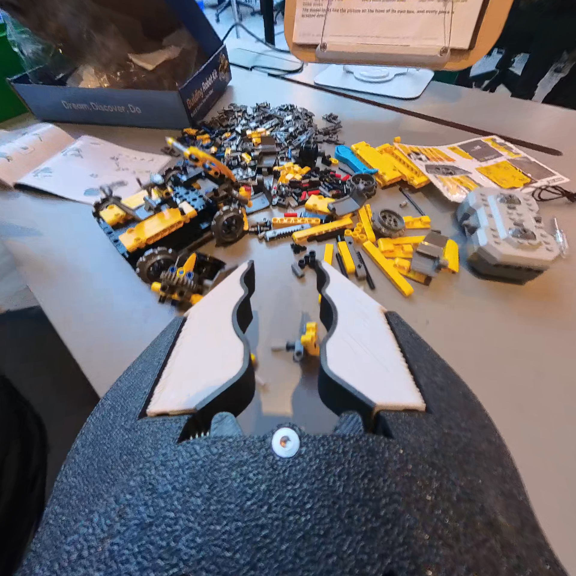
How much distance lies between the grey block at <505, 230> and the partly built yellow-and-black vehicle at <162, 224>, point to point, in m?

0.318 m

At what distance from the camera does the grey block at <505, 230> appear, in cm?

21.6 cm

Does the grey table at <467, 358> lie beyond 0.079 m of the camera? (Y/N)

Y

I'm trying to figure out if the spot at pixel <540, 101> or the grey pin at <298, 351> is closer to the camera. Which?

The grey pin at <298, 351>

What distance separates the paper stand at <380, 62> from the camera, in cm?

40.9 cm

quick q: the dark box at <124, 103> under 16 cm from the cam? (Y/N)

N

